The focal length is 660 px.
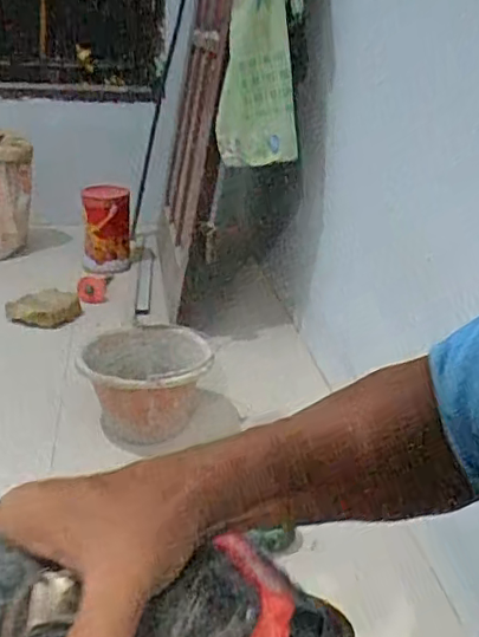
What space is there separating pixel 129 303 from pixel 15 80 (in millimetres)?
859

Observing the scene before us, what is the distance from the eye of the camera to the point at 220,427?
1.383 metres

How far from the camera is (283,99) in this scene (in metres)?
1.378

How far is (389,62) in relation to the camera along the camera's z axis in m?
1.402

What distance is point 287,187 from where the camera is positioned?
5.063 feet

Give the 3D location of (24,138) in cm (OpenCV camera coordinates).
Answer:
(-67.8, -56.6, 205.1)

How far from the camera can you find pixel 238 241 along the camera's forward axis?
1.581 meters

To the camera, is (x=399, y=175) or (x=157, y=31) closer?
(x=399, y=175)

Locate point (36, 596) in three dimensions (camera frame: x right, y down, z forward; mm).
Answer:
(-86, 117, 287)

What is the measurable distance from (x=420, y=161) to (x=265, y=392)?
70.1cm

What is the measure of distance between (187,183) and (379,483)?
142.5 centimetres

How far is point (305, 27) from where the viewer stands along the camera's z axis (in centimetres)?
133.3

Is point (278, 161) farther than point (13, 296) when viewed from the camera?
No

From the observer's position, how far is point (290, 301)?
1706 mm

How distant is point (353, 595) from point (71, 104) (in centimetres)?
182.3

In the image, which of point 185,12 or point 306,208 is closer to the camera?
point 306,208

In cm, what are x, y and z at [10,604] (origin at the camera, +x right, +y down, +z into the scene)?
(-9.0, 11.2, 26.6)

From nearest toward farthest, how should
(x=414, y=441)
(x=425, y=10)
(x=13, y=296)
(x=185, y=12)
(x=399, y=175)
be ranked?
1. (x=414, y=441)
2. (x=425, y=10)
3. (x=399, y=175)
4. (x=185, y=12)
5. (x=13, y=296)

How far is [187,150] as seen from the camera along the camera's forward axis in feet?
5.803

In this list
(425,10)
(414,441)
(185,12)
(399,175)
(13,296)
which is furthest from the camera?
(13,296)

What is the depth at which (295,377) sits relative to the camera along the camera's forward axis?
1.763 metres

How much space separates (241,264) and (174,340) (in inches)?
13.06

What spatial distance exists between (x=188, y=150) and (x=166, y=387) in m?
0.787
